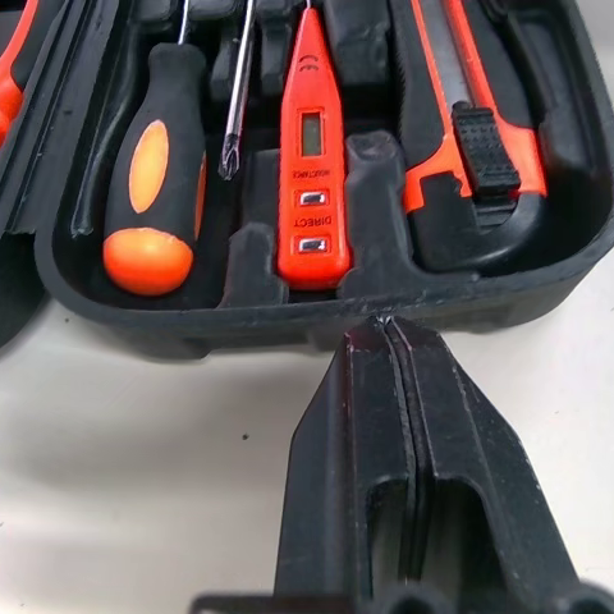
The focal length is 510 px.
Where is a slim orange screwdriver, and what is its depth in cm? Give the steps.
Position in the image: (155, 204)
Endpoints: (123, 142), (205, 153)
Apparent size = sqrt((205 - 123)^2 + (153 - 142)^2) = 83 px
Physical size ≈ 2.2 cm
Distance from the camera = focal length * physical size / apparent size = 510 * 2.2 / 83 = 13.5 cm
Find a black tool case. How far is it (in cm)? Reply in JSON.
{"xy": [39, 195], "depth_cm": 13.1}
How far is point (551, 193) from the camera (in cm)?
13.1
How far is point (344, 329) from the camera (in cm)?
11.5
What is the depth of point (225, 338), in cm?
11.6
